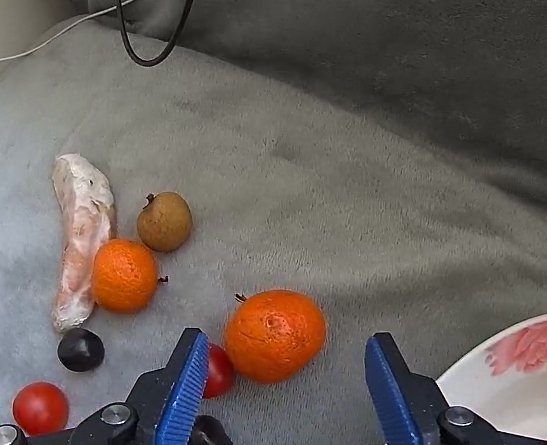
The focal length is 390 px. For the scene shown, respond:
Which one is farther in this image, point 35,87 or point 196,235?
point 35,87

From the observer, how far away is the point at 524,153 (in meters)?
0.175

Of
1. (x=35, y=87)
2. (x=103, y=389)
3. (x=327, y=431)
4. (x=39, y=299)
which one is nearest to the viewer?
(x=327, y=431)

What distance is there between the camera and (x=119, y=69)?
0.838 ft

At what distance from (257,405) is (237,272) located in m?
0.064

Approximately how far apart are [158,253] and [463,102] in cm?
17.7

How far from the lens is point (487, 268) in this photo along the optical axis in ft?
0.526

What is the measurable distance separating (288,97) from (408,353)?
0.153m

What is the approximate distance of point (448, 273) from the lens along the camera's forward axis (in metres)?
0.164

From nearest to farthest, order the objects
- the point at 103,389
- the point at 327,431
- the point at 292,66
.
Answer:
the point at 327,431 → the point at 103,389 → the point at 292,66

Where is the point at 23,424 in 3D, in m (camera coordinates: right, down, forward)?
(-0.130, 0.102, 0.152)

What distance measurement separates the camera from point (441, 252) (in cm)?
16.8

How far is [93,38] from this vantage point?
27.6 cm

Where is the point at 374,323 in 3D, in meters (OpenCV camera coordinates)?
(0.045, 0.044, 0.165)

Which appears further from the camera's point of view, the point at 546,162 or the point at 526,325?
the point at 546,162

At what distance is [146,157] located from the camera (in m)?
0.221

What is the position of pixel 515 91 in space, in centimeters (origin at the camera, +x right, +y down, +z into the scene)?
(11.1, -6.2, 14.9)

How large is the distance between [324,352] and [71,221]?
146 mm

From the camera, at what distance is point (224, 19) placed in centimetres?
23.5

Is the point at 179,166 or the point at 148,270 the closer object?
the point at 148,270

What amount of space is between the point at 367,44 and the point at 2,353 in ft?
0.906

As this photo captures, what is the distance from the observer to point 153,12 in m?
0.265

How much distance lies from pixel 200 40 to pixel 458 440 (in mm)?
283
